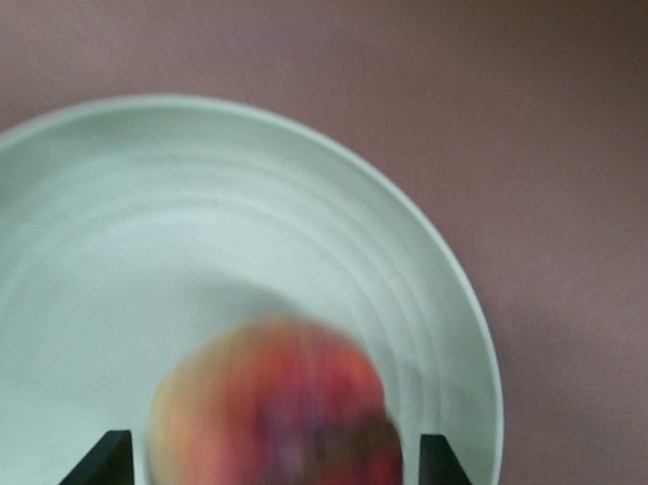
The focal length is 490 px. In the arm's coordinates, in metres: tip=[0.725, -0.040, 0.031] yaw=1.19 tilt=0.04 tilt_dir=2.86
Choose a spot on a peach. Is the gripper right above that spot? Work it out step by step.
Peach: pixel (274, 451)
Where the gripper would land: (280, 445)
Offset right in the picture ~ 0.000 m
Offset up in the picture ~ 0.010 m
Picture right, in the arm's axes = (cos(yaw), sin(yaw)) = (cos(1.19), sin(1.19)) = (0.372, 0.928)
Picture up, in the arm's axes = (-sin(yaw), cos(yaw)) = (-0.928, 0.372)
Move = offset right * picture right + offset up * picture up = 0.000 * (0.372, 0.928) + 0.010 * (-0.928, 0.372) = (-0.009, 0.004) m
Target = tip + move = (0.725, -0.040) + (-0.009, 0.004) = (0.716, -0.036) m
Length of the move = sqrt((-0.009)**2 + 0.004**2) = 0.010 m
Lined up (within 0.02 m)? 0.010 < 0.02, so yes
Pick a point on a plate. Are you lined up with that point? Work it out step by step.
Plate: pixel (119, 229)
Where the gripper would land: (280, 445)
Offset right in the picture ~ -0.059 m
Offset up in the picture ~ 0.073 m
Picture right, in the arm's axes = (cos(yaw), sin(yaw)) = (cos(1.19), sin(1.19)) = (0.372, 0.928)
Picture up, in the arm's axes = (-sin(yaw), cos(yaw)) = (-0.928, 0.372)
Move = offset right * picture right + offset up * picture up = -0.059 * (0.372, 0.928) + 0.073 * (-0.928, 0.372) = (-0.090, -0.028) m
Target = tip + move = (0.725, -0.040) + (-0.090, -0.028) = (0.635, -0.068) m
Length of the move = sqrt((-0.090)**2 + (-0.028)**2) = 0.094 m
Lined up (within 0.02 m)? 0.094 >= 0.02, so no
